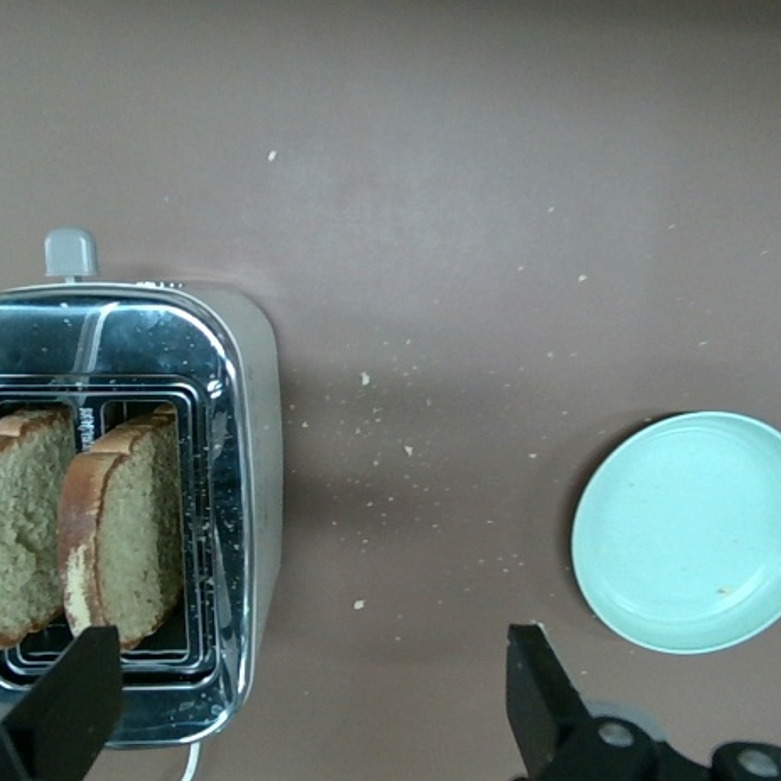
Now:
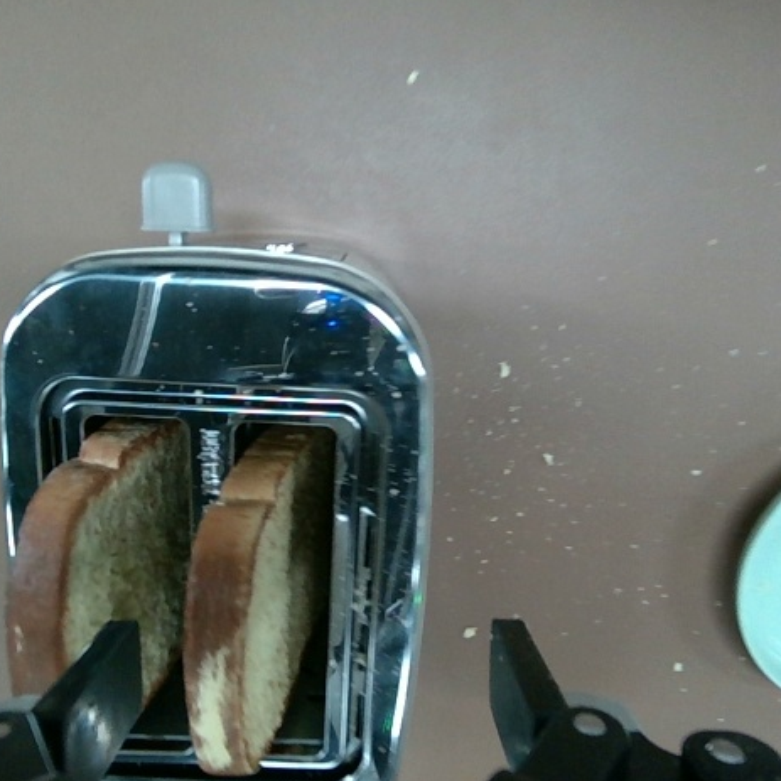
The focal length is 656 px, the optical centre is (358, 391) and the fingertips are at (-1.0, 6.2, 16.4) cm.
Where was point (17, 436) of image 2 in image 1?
out of view
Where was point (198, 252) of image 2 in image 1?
[74, 286]
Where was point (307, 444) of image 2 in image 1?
[169, 424]
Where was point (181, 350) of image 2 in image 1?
[62, 352]
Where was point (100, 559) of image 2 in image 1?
[4, 497]
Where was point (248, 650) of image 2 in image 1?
[105, 551]
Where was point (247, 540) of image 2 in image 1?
[100, 473]
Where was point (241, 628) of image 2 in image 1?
[95, 531]
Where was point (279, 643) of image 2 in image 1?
[146, 567]
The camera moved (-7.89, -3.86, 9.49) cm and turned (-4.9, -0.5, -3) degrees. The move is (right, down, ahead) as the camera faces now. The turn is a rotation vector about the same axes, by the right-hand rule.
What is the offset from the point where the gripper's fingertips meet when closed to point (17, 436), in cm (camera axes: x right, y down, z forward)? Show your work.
Match in image 1: out of view, so can't triangulate
Estimated depth ≈ 22.3 cm
Right of the camera = (x - centre x) · depth / focal length = (17 - 358) · 22.3 / 656 = -11.6 cm
Down from the camera = (y - centre y) · depth / focal length = (436 - 391) · 22.3 / 656 = 1.5 cm
From the fingertips = (right, down, depth) - fingertips = (-11.6, 1.5, 22.3) - (-1.0, 6.2, 16.4) = (-10.6, -4.7, 5.9) cm
Between the fingers? no
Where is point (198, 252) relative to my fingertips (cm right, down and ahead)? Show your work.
Match in image 1: (74, 286)
Lens distortion: small
With the camera's turn undone = (74, 286) rotated by (4.9, 0.5, 3) degrees = (83, 213)
Parallax in x = 83 - 198 = -115 px
Pixels from centre = 83 - 358 = -275 px
Depth = (focal length · move right - pixels from centre · move ahead) / parallax = (656 · (-7.89) - (-275) · 9.49) / (-115) = (-5175.84 - (-2609.75)) / (-115) = -2566.09 / (-115) = 22.3 cm
Right of the camera = (x - centre x) · depth / focal length = (198 - 358) · 22.3 / 656 = -5.4 cm
Down from the camera = (y - centre y) · depth / focal length = (252 - 391) · 22.3 / 656 = -4.7 cm
From the fingertips = (right, down, depth) - fingertips = (-5.4, -4.7, 22.3) - (-1.0, 6.2, 16.4) = (-4.4, -10.9, 5.9) cm
Between the fingers? no
